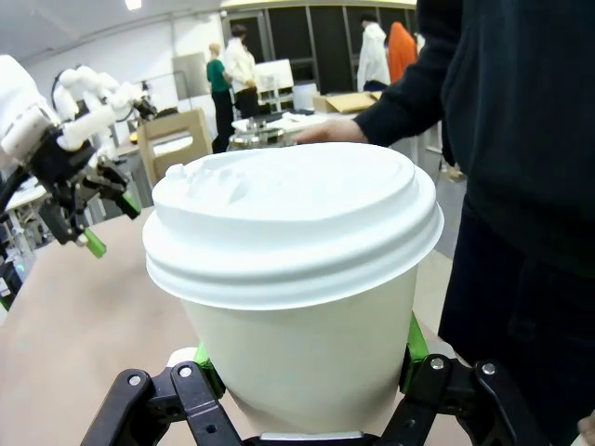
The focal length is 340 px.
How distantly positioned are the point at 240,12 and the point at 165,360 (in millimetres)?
6367

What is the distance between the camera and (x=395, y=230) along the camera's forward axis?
0.230 feet

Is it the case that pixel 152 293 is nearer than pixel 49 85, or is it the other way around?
pixel 152 293

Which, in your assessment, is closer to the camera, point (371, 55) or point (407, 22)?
point (371, 55)

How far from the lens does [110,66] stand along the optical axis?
4.779 metres

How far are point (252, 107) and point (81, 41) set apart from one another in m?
3.638

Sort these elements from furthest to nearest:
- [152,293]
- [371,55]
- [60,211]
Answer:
[371,55], [152,293], [60,211]

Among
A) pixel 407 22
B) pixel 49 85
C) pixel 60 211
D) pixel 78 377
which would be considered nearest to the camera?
pixel 78 377

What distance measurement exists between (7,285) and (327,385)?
2280 millimetres

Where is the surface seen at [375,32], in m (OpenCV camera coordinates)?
(0.815, -2.082, 3.077)

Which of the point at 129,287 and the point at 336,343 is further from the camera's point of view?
the point at 129,287

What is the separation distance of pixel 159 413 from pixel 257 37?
6.408 meters

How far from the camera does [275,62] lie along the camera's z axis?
4633 millimetres

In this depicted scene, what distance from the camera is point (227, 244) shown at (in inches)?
2.77

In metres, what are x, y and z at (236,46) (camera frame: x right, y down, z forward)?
(-0.744, -2.253, 3.704)

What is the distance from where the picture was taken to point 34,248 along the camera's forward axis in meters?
1.820

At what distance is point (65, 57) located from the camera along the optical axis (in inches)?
171.60

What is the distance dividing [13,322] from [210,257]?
23.70 inches

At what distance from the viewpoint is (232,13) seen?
5.145 meters

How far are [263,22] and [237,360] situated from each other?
642.4 centimetres

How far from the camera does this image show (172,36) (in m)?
5.038

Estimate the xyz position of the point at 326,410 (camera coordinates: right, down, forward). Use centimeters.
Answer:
(0.9, 5.5, 9.5)

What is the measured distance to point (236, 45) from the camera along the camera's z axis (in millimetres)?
3704
